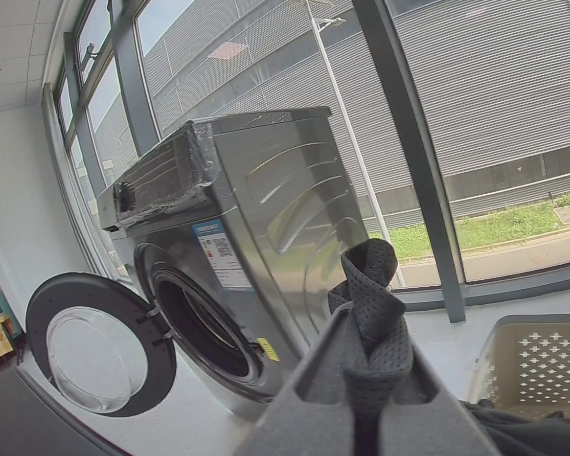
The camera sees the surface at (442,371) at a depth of 66 centimeters.
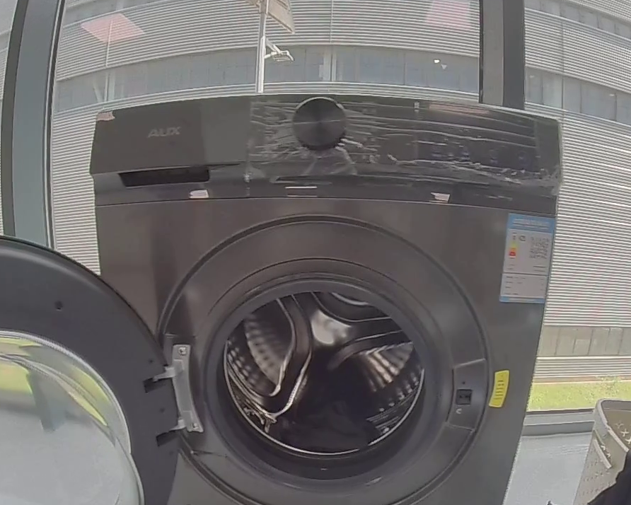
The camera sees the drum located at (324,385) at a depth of 49 centimeters.
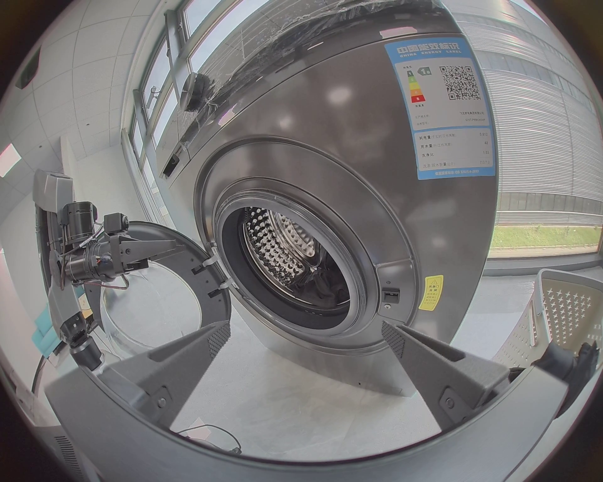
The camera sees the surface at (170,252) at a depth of 31 centimeters.
